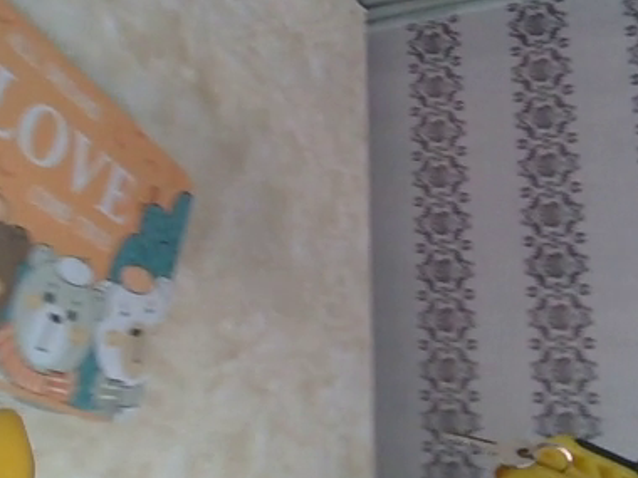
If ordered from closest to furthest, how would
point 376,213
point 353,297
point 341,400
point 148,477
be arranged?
point 148,477
point 341,400
point 353,297
point 376,213

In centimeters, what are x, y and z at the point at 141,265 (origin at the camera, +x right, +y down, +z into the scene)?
(-8.2, 1.2, 31.0)

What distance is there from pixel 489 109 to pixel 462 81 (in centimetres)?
5.4

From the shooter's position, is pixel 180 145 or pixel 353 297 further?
pixel 353 297

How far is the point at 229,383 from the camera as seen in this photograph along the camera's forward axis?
498mm

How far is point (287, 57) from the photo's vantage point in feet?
2.04

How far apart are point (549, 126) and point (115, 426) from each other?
604 mm

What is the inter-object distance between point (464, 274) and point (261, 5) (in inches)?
15.88

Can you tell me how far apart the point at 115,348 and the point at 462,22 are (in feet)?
2.28

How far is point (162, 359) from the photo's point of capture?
16.96 inches

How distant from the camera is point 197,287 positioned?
470 millimetres

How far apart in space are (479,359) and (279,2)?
0.46m

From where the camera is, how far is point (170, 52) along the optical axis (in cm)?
45.9

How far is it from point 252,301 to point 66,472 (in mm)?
211

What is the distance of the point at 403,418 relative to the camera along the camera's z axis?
0.81 meters

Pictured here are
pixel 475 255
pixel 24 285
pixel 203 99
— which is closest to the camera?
pixel 24 285

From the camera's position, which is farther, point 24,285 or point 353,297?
point 353,297

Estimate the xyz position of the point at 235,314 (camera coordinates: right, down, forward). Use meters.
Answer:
(-0.064, 0.058, 0.514)

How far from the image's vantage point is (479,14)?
0.83m

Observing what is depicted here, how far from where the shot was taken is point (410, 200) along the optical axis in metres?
0.84

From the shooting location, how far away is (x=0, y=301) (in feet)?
0.79

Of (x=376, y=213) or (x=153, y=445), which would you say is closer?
(x=153, y=445)

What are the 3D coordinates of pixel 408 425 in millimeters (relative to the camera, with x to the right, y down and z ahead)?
(109, 224, 804)
